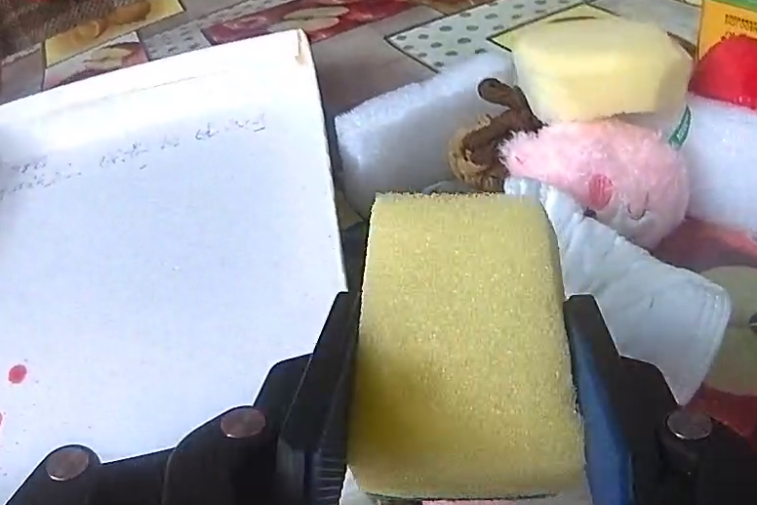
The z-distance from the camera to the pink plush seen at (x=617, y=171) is 21.2 cm.
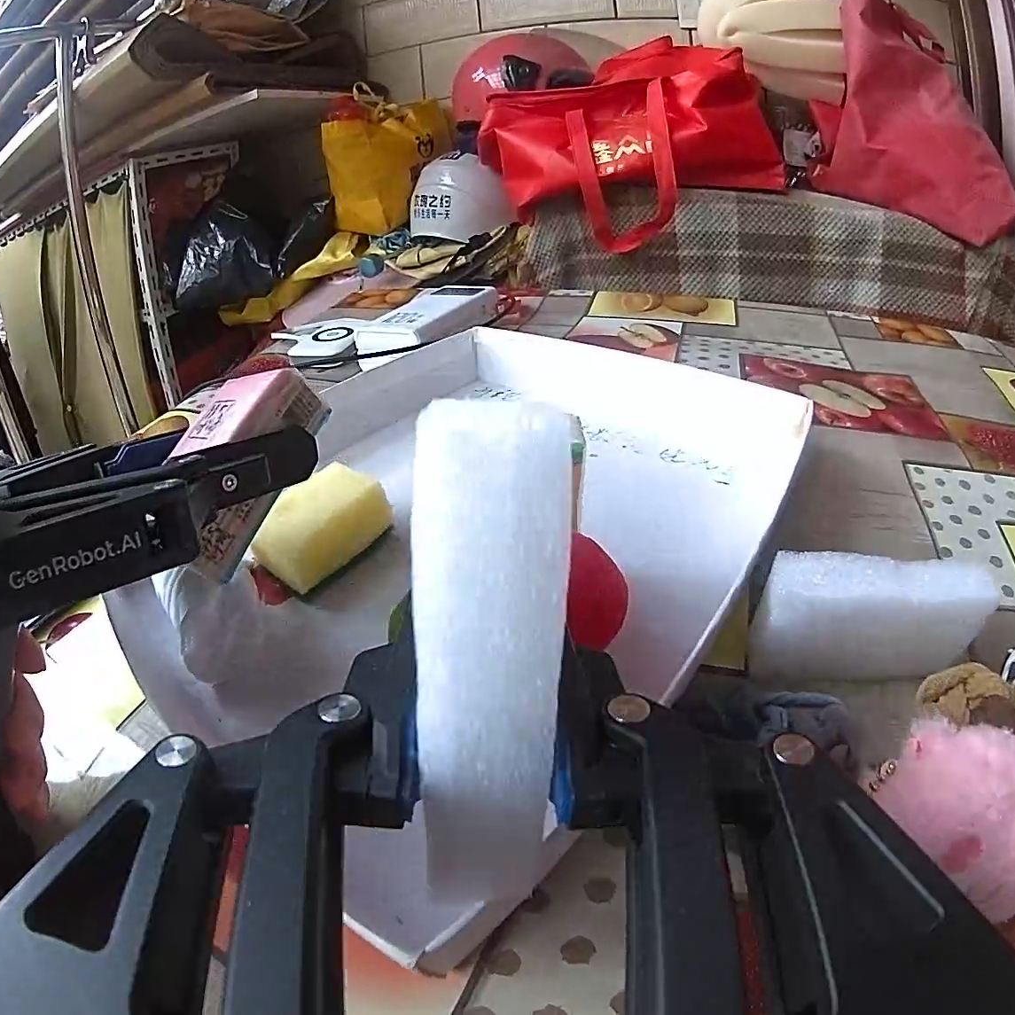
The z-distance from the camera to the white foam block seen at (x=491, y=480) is 7.0 cm.
